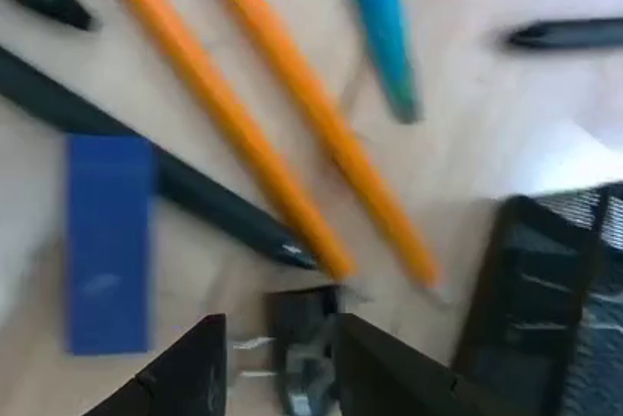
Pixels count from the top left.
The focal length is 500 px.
Zoomed in at the top of this image and scrolling down, which of the tiny dark clip @ [303, 358] or the blue block @ [108, 244] comes into view first? -> the blue block
Which direction, right or left, in the image should the tiny dark clip @ [303, 358] be carried to place it onto the blue block @ [108, 244]? -> left
If this image loads line by line from the bottom up, which of the tiny dark clip @ [303, 358] or the blue block @ [108, 244] appears on screen first? -> the tiny dark clip
